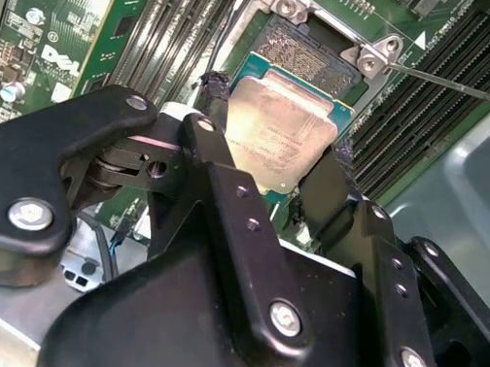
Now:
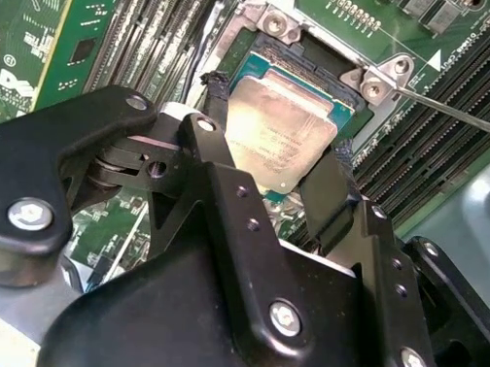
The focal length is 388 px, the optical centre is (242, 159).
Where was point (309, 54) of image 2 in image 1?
[314, 34]
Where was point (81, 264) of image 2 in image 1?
[104, 226]
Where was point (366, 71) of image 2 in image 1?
[362, 48]
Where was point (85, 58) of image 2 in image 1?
[123, 34]
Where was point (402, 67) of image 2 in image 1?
[392, 46]
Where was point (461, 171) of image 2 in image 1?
[442, 138]
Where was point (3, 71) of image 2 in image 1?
[46, 46]
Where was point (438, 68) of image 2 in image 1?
[423, 47]
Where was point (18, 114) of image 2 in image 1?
[57, 85]
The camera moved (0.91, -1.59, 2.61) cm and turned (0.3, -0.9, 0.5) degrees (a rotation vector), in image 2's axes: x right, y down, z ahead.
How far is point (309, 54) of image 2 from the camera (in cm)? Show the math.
In image 1: (314, 34)
Lens distortion: small
Corrected for the turn = (314, 34) rotated by (-0.3, 0.9, -0.5) degrees = (319, 35)
Parallax in y = 35 - 54 = -19 px
Pixels from centre = 35 - 159 = -124 px
Depth = (focal length · move down - pixels from centre · move ahead) / parallax = (388 · (-1.59) - (-124) · 2.61) / (-19) = (-616.92 - (-323.64)) / (-19) = -293.28 / (-19) = 15.4 cm
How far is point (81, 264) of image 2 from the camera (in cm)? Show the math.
In image 1: (104, 226)
Lens distortion: small
Corrected for the turn = (104, 226) rotated by (-0.3, 0.9, -0.5) degrees = (111, 229)
Parallax in y = 229 - 264 = -35 px
Pixels from centre = 229 - 159 = 70 px
Depth = (focal length · move down - pixels from centre · move ahead) / parallax = (388 · (-1.59) - 70 · 2.61) / (-35) = (-616.92 - 182.7) / (-35) = -799.62 / (-35) = 22.8 cm
